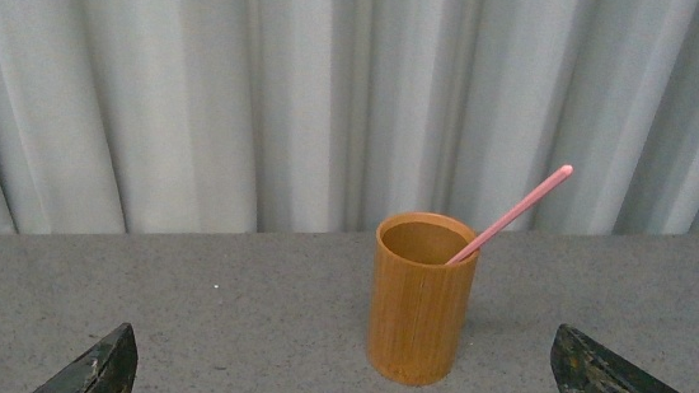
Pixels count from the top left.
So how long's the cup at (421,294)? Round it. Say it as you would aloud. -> fifteen centimetres
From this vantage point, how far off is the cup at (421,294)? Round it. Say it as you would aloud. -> thirty-eight centimetres
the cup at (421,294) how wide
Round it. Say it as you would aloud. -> eight centimetres
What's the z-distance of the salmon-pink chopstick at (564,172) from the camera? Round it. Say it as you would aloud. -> thirty-three centimetres
